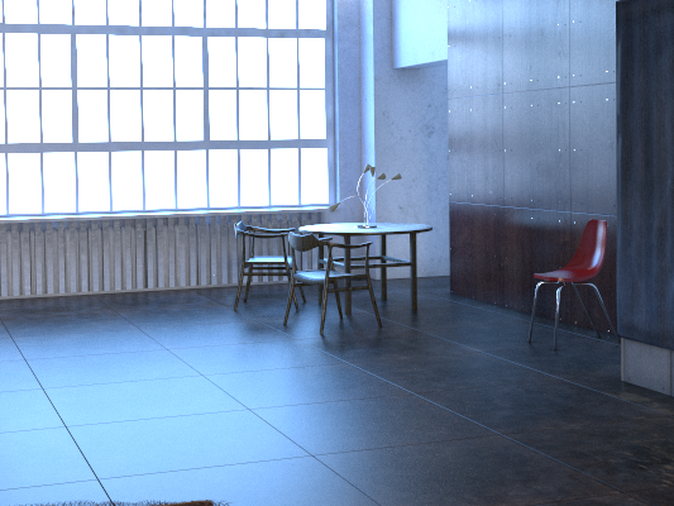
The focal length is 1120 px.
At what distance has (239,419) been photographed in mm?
6596

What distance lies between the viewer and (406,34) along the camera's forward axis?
12.8 metres

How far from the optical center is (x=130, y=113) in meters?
12.6

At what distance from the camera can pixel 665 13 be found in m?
6.91

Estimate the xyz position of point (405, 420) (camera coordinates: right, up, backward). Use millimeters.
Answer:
(391, -961, -6547)

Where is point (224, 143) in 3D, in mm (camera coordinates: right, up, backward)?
(-1324, 1286, -13058)

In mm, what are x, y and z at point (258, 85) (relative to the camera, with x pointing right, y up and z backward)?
(-932, 1988, -13162)

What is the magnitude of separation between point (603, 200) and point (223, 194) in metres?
5.13

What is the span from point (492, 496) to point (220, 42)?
28.9 feet

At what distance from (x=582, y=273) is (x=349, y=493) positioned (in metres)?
4.28

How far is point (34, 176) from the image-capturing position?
12292 mm

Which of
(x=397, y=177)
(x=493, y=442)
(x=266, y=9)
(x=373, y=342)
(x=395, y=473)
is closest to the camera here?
(x=395, y=473)

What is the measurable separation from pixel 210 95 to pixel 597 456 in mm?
8191

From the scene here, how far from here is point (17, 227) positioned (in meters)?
11.9

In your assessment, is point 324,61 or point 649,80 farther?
point 324,61

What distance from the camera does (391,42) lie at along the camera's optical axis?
43.3 feet

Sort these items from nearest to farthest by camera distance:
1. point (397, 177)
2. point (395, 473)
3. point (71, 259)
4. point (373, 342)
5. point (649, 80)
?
point (395, 473)
point (649, 80)
point (373, 342)
point (397, 177)
point (71, 259)

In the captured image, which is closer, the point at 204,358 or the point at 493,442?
the point at 493,442

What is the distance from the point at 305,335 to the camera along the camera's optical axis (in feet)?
31.0

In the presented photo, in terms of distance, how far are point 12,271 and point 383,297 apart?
13.2 feet

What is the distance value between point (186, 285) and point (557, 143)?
15.6 feet

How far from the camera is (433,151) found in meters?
13.5

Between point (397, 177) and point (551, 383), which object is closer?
point (551, 383)
